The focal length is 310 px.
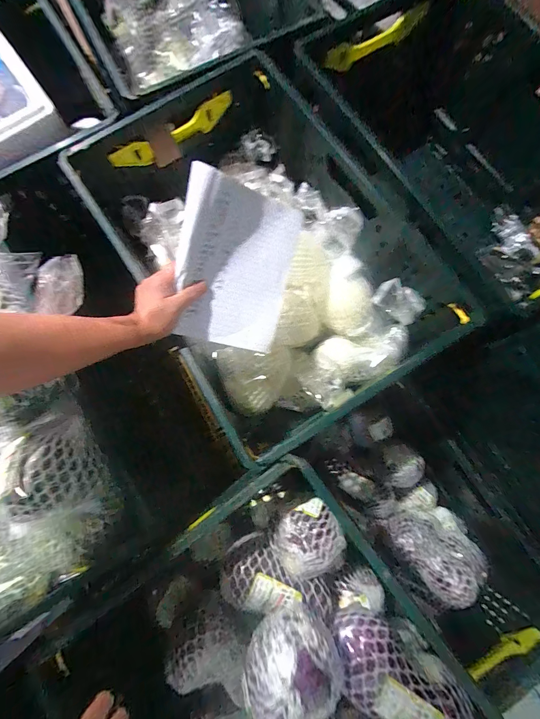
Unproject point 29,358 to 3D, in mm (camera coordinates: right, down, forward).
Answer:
(-235, -1, 303)

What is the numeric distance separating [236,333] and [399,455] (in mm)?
613

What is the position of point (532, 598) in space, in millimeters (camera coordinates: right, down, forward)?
(662, 602, 781)

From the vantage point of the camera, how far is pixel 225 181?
376 mm

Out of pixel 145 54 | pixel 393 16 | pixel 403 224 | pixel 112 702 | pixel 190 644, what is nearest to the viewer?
pixel 112 702

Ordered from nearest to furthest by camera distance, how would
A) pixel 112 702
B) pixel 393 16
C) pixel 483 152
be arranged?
pixel 112 702 < pixel 393 16 < pixel 483 152

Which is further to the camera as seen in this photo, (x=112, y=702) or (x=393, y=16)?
(x=393, y=16)

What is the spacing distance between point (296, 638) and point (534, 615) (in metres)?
0.77

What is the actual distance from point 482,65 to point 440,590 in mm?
1126

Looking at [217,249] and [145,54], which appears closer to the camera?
[217,249]

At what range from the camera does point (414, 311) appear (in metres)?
0.52

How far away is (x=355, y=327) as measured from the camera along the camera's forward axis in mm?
590

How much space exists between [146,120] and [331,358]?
529 millimetres

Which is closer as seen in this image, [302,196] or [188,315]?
[188,315]

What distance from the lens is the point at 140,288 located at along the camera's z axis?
412 mm

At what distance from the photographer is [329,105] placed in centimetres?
68.9

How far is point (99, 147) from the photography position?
1.786ft

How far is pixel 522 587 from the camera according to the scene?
2.654ft

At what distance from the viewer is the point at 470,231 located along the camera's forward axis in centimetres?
82.9

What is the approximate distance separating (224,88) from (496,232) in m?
0.62

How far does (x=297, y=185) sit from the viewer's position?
25.18 inches

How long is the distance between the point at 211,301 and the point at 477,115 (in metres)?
0.80

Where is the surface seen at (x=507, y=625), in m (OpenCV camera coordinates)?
(0.584, 0.654, 0.761)
